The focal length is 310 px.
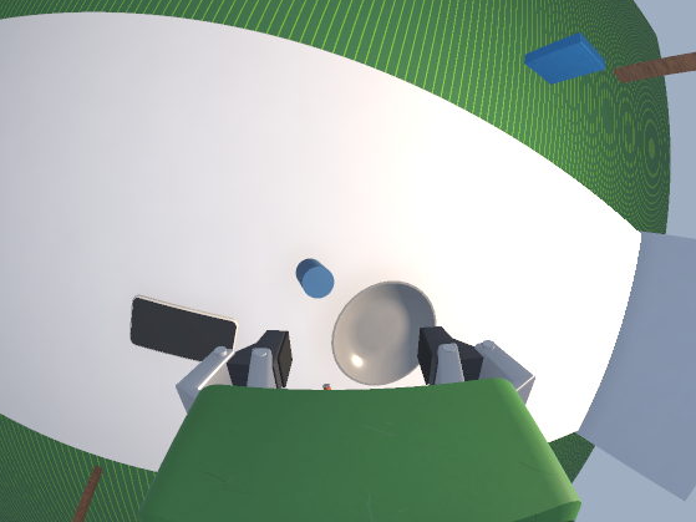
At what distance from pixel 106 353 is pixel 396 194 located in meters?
0.46

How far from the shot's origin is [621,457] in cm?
54.5

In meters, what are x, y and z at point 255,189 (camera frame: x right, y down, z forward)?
(-0.110, -0.084, 0.354)

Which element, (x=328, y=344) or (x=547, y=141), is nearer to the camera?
(x=328, y=344)

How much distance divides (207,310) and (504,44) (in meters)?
2.04

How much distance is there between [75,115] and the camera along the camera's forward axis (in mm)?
262

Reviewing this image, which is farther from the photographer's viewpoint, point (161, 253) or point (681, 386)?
point (681, 386)

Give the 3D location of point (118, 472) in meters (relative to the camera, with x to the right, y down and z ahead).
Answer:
(-1.316, 1.212, 1.147)

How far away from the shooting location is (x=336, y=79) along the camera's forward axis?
0.36 m

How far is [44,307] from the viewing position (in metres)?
0.28

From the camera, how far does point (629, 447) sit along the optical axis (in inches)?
21.08

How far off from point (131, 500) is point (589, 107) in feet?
13.78

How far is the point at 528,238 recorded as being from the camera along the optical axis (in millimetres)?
493

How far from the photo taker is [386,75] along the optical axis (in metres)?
0.37

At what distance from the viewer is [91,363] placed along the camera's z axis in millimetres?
318

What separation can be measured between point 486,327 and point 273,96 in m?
0.48

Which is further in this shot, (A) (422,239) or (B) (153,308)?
(A) (422,239)
